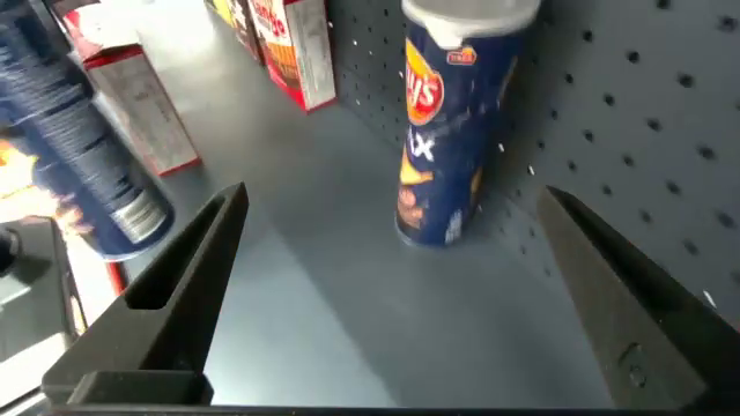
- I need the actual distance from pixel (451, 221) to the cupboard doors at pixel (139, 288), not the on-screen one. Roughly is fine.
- No cupboard doors in this image
- camera to pixel (509, 157) distance pls
Roughly is fine.
- 296mm
- What's the distance from my viewpoint to the can at pixel (453, 127)? Roughly is fine.
- 241mm
